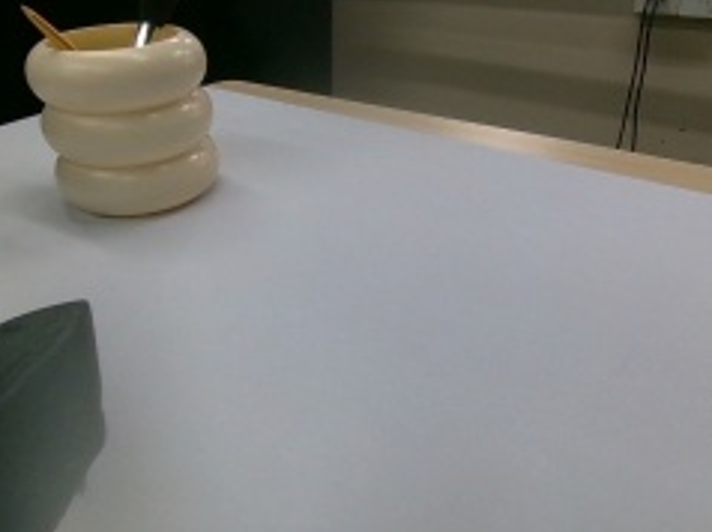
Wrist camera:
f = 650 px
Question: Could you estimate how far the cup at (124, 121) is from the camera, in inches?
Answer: 14 in

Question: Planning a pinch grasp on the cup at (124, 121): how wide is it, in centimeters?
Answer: 10 cm

